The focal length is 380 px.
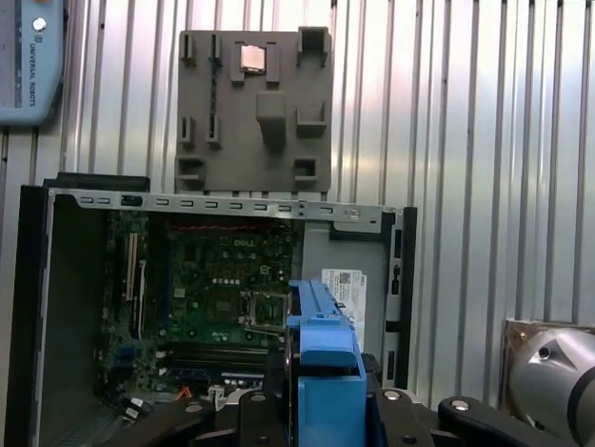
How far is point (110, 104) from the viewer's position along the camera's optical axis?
515mm

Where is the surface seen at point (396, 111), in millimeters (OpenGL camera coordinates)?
(137, 155, -526)

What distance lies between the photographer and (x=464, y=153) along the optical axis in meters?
0.527

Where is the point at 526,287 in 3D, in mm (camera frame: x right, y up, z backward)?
(319, -89, -524)

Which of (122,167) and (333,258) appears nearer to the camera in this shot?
(333,258)

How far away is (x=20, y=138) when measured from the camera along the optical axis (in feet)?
1.675

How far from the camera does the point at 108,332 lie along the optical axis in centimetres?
48.7

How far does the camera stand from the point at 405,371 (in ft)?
1.127

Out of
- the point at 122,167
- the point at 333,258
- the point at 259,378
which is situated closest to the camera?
the point at 333,258

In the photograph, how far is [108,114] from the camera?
20.25 inches

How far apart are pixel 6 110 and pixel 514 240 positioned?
698mm

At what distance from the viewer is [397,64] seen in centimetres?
52.8

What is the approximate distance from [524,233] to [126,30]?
24.44 inches

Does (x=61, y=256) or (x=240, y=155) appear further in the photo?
(x=240, y=155)

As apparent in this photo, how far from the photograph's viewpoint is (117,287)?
48.6cm

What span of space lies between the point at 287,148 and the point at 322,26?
181 millimetres

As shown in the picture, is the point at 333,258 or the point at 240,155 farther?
the point at 240,155

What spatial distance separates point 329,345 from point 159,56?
518mm

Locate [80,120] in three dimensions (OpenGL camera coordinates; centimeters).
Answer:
(-29.9, 14.2, -51.5)

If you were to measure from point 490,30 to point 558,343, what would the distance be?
0.433 m

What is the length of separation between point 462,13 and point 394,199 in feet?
0.926

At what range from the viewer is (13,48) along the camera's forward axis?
48.1cm

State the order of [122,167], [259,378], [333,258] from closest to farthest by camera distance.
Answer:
1. [333,258]
2. [259,378]
3. [122,167]
